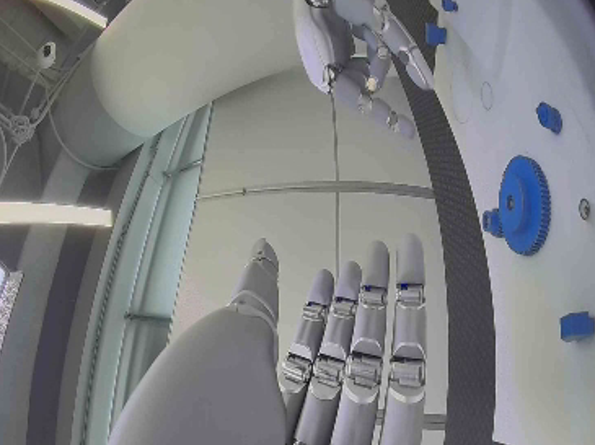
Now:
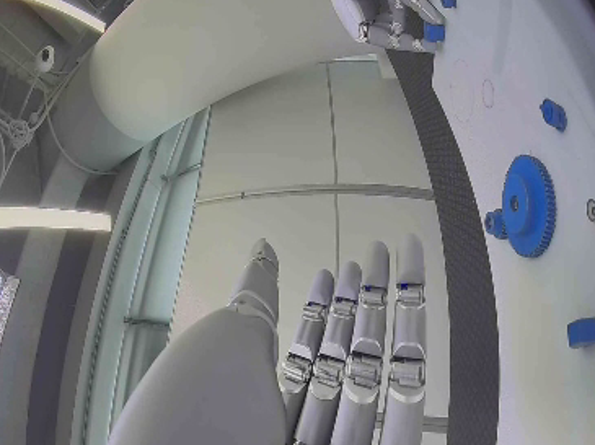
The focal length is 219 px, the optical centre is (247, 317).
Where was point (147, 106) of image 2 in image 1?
[149, 102]
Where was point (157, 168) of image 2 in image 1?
[158, 164]
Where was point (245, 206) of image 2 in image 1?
[246, 203]
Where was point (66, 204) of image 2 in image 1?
[67, 199]
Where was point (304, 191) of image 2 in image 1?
[305, 188]
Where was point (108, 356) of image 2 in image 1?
[109, 351]
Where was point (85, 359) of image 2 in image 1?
[86, 354]
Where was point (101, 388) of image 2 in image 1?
[102, 384]
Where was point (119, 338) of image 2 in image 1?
[120, 336]
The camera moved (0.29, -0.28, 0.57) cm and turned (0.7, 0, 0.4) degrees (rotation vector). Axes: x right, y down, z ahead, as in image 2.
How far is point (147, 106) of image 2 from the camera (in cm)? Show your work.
In image 1: (149, 102)
Lens distortion: too large to triangulate
Estimated depth ≈ 108.1 cm
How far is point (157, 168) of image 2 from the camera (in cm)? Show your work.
In image 1: (158, 164)
Lens distortion: too large to triangulate
Estimated depth ≈ 191.2 cm
